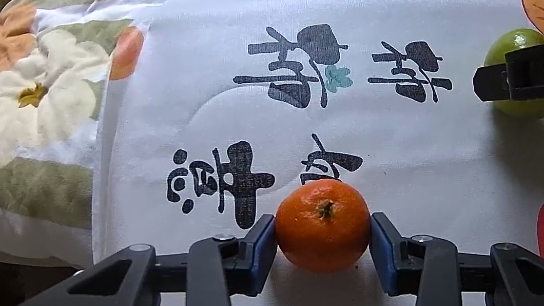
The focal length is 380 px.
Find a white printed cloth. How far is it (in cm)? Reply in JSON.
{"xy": [433, 140], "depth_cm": 20.7}
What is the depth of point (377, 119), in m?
0.213
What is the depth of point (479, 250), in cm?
17.2
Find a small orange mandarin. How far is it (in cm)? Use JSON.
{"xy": [323, 225], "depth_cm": 13.5}
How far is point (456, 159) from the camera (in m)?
0.200
